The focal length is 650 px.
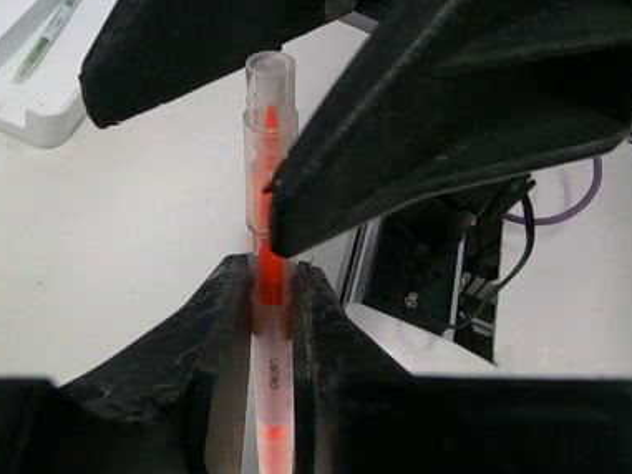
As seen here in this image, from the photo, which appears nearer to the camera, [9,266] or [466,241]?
[9,266]

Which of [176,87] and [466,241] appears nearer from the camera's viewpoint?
[176,87]

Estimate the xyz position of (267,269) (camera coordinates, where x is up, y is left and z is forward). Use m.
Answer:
(-0.006, 0.010, 0.131)

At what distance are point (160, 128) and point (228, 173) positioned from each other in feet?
0.23

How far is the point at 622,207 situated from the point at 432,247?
0.853 feet

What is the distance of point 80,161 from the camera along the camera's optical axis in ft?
1.63

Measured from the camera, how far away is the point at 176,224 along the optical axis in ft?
1.62

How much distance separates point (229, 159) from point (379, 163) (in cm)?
45.8

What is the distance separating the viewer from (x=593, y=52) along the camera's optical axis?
0.404 ft

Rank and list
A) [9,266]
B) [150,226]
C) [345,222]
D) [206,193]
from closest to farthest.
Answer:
[345,222]
[9,266]
[150,226]
[206,193]

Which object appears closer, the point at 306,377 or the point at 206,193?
the point at 306,377

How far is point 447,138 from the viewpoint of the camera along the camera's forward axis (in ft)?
0.37

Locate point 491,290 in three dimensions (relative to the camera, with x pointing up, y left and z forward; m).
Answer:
(-0.045, -0.147, 0.555)

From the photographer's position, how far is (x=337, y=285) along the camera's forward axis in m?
0.51

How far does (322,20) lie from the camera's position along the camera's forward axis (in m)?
0.15

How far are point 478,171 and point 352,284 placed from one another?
0.40m

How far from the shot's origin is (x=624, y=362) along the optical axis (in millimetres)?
564

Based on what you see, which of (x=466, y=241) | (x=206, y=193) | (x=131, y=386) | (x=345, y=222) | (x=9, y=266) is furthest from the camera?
(x=466, y=241)

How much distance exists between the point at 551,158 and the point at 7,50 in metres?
0.52

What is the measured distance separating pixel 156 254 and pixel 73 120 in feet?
0.43

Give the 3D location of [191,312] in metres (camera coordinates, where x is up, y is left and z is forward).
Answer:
(-0.012, 0.021, 0.108)

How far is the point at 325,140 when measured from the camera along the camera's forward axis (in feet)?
0.30

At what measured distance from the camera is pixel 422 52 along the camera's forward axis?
90mm
